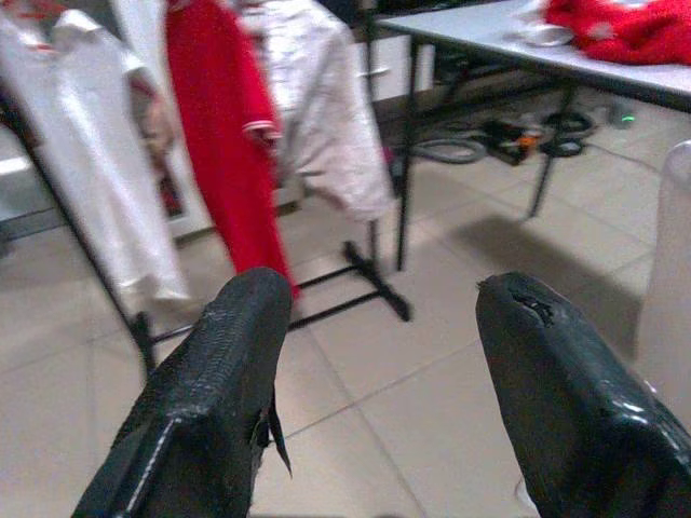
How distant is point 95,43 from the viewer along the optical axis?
2.223 feet

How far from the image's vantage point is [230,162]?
2.834 feet

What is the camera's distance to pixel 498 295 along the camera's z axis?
8.8 centimetres

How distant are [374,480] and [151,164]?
746 millimetres

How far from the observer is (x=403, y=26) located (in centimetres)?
93.0

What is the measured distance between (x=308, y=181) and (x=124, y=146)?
39.3cm

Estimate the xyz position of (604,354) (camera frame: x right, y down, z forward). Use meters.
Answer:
(0.038, 0.014, 0.065)

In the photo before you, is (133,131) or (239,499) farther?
(133,131)

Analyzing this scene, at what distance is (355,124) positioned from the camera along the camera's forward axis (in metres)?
0.895

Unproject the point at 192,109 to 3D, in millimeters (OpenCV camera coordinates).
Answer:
(-313, -298, 891)

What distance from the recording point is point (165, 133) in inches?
29.13

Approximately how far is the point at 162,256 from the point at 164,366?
0.915m

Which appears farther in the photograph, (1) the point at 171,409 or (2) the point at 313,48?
(2) the point at 313,48

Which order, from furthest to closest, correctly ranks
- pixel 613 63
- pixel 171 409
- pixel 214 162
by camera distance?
pixel 214 162 > pixel 613 63 > pixel 171 409

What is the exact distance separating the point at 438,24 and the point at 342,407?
867 mm

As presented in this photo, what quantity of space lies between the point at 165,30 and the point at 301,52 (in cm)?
26.6

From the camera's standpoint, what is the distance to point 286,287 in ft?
0.329

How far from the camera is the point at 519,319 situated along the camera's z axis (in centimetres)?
7.8

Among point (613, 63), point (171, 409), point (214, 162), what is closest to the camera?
point (171, 409)

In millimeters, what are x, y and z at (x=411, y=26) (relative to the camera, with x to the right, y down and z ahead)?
(132, -478, 914)

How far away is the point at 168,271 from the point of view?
928 mm

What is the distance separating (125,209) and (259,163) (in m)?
0.272
